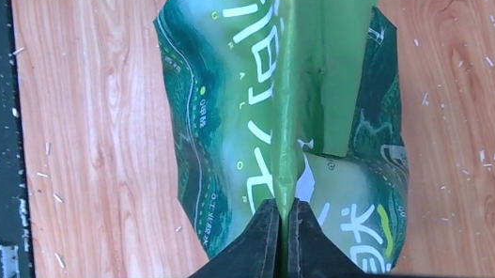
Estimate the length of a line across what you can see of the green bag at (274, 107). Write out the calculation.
Physical size ≈ 13.2 cm
Edges: (172, 116), (400, 97)
Size in pixels = sqrt((400 - 172)^2 + (116 - 97)^2) = 229 px
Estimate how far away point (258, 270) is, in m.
0.084
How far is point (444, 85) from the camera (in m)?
0.330
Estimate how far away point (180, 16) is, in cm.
18.4
